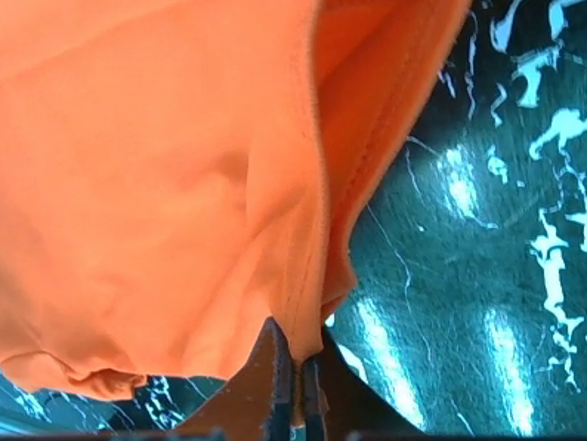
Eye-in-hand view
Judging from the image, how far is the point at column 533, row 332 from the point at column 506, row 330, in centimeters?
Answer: 1.1 centimeters
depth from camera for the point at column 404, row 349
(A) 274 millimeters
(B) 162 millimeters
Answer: (A)
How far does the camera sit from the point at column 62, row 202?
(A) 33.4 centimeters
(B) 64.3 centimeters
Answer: (A)
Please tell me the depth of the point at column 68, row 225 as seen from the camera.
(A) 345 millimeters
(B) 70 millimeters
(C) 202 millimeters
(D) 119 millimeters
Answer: (A)
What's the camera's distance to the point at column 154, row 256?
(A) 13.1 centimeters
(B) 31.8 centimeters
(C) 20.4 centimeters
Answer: (B)
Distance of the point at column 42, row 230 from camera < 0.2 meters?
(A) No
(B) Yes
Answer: (A)
